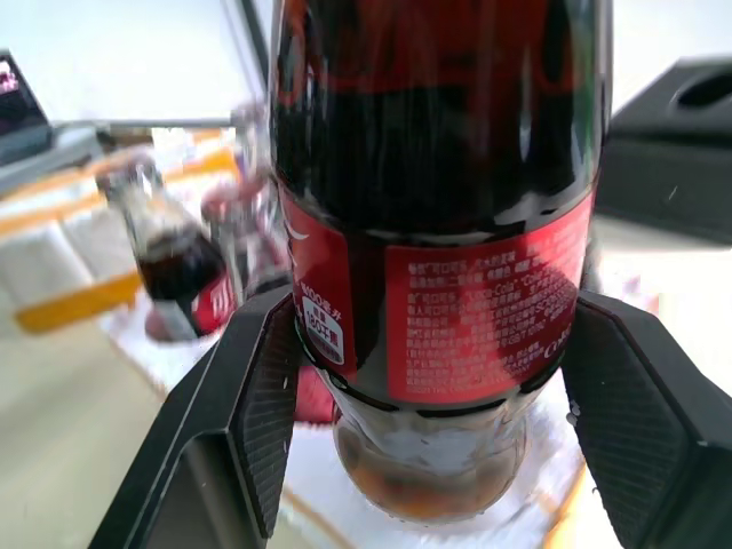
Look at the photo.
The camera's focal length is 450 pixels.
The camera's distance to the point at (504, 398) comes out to 0.069 metres.
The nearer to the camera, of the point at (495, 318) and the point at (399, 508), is the point at (495, 318).
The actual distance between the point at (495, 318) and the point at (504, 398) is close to 0.016 metres.
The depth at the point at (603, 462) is 0.071 metres.
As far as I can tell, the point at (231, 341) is 0.071 metres from the camera.
